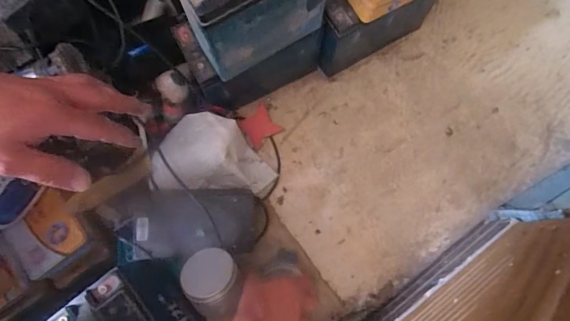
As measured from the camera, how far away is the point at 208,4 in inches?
16.10

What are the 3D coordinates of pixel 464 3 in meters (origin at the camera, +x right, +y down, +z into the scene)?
(0.373, -0.327, 0.785)

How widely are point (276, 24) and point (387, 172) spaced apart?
354mm

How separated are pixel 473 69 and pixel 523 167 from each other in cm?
21.2

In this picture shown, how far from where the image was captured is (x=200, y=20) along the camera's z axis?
0.418 meters

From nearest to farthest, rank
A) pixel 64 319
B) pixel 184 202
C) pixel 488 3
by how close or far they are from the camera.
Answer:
pixel 64 319 < pixel 184 202 < pixel 488 3

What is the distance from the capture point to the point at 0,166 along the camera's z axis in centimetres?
26.0

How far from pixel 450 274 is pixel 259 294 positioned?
29.0cm

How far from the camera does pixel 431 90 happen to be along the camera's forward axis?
0.746 meters

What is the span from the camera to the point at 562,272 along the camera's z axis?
1.180 ft

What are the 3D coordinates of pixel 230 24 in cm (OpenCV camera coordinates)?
(-6.5, -16.1, 44.5)

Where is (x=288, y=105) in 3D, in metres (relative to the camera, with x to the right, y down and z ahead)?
(0.007, -0.108, 0.737)

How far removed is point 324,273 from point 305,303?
0.152 m

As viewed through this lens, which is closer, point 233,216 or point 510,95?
point 233,216

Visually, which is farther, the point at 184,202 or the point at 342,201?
the point at 342,201

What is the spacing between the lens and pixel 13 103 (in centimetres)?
25.5

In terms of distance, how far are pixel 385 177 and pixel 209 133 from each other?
13.07 inches

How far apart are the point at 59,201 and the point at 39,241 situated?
6.4 centimetres

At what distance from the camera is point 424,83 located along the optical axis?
750 mm

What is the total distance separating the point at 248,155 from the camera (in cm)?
69.5

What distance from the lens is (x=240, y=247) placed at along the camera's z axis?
62.0 centimetres

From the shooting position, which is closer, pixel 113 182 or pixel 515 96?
pixel 113 182

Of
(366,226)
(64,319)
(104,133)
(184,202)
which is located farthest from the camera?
(366,226)
